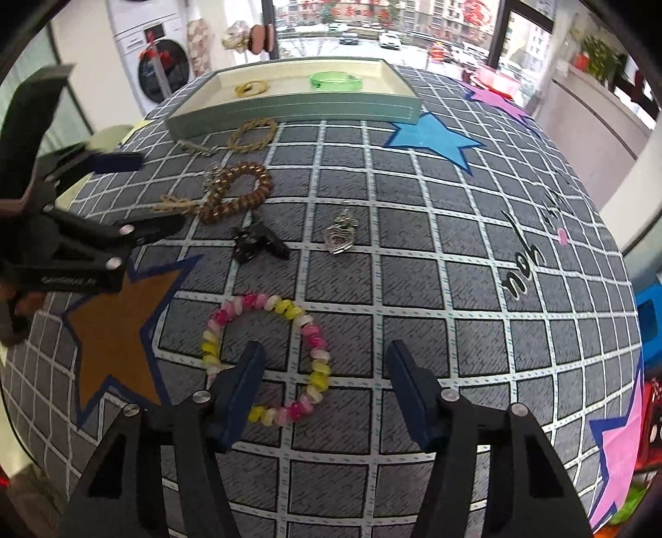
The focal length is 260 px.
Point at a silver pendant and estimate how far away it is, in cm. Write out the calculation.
Location: (339, 236)
Edges: (332, 224), (353, 244)
Size in the image = √((353 - 332)² + (244 - 224)²) = 29 px
True size ≈ 1.8 cm
Depth = focal length × true size / size in the image = 260 × 1.8 / 29 = 16.1 cm
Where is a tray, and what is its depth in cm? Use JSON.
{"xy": [212, 109], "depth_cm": 20.4}
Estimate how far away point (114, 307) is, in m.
0.136
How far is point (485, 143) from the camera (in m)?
0.225
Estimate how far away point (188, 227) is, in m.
0.166
